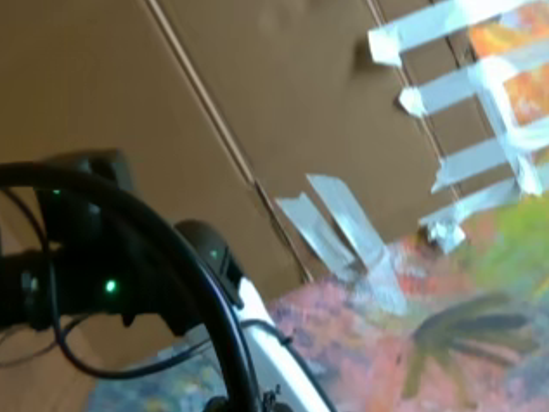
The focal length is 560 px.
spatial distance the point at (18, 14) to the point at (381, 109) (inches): 24.2
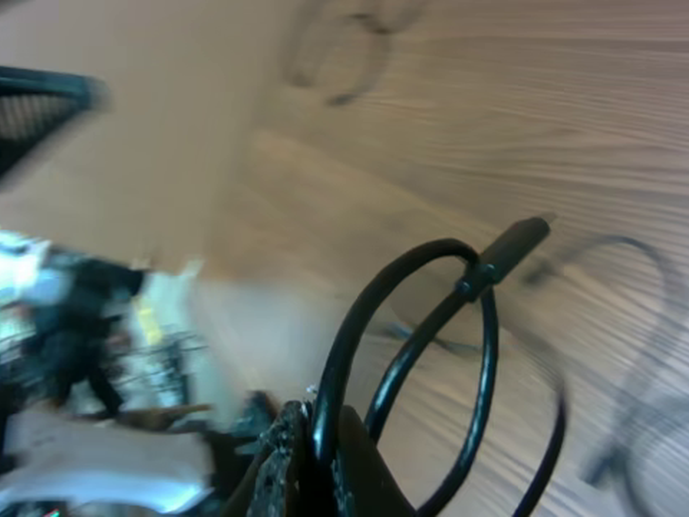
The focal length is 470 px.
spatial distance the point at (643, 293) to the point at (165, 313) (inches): 37.7
